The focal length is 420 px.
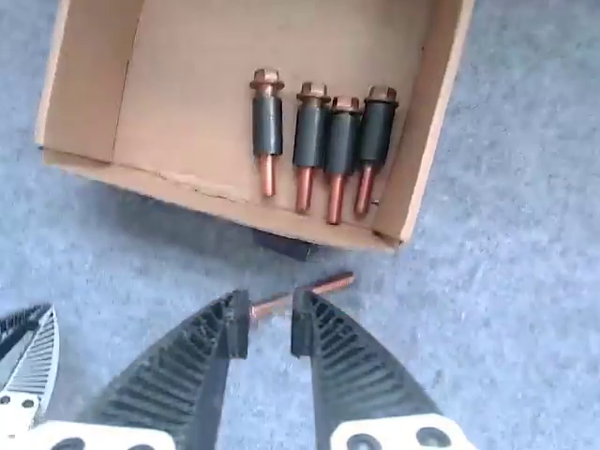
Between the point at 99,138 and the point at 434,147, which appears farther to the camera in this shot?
the point at 99,138

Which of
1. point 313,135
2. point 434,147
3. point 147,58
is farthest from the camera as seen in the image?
point 147,58

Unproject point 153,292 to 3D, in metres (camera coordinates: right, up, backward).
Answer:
(-0.093, -0.050, -0.283)

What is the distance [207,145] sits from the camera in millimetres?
276

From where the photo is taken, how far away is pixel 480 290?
26.4cm

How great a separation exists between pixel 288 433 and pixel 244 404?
3.4 cm

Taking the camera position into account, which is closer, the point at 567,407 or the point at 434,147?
the point at 434,147

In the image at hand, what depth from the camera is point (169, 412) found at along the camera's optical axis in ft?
0.27

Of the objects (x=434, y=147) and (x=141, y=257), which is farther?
(x=141, y=257)

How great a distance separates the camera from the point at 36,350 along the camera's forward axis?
252mm

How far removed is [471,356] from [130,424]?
0.782 feet

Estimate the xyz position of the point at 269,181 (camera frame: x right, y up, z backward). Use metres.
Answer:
(-0.015, 0.022, -0.263)

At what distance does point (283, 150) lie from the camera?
0.27 metres

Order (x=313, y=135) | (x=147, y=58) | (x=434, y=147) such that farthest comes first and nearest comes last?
(x=147, y=58) > (x=313, y=135) > (x=434, y=147)

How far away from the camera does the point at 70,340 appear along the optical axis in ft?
0.94

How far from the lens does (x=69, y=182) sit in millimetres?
291

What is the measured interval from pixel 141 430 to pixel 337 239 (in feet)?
0.50

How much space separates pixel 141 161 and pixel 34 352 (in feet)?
0.43

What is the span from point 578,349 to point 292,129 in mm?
222

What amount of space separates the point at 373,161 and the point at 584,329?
0.16 metres

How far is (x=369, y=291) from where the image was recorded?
0.27 meters

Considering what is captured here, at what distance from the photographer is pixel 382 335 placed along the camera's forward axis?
0.882 feet

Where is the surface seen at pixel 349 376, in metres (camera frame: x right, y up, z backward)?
(0.012, -0.034, -0.092)
